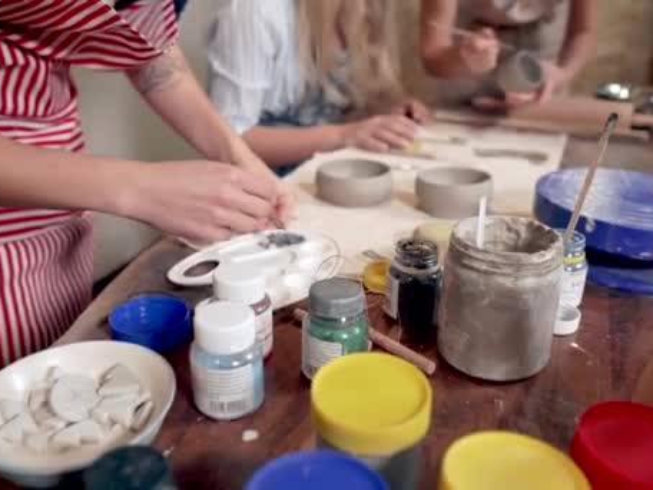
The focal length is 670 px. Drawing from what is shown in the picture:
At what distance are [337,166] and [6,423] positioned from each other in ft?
2.32

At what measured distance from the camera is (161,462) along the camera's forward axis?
444mm

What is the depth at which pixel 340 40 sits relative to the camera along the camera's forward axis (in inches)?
58.9

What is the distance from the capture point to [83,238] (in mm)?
1028

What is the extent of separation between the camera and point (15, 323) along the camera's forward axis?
91cm

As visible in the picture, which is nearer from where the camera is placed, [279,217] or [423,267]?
[423,267]

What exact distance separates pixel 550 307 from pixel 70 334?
19.7 inches

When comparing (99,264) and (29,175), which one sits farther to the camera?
(99,264)

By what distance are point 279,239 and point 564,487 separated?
565 mm

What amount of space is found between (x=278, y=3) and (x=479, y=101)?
535 millimetres

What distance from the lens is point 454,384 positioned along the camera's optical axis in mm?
655

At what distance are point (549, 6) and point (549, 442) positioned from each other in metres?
1.64

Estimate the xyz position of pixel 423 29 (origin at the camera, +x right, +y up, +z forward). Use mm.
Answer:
(254, 567, 1766)

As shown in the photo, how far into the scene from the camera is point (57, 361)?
2.10ft

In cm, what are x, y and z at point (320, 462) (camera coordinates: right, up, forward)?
(0, -15, 45)

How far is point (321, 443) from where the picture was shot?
0.50 m

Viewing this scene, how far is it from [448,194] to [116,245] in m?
1.39

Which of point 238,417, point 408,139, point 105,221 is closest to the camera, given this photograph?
point 238,417

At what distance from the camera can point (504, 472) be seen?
458 mm

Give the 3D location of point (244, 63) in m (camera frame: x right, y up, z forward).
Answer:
(-0.17, 0.37, 1.39)

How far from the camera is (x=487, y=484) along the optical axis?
45cm

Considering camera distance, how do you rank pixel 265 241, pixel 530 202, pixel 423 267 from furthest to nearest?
1. pixel 530 202
2. pixel 265 241
3. pixel 423 267
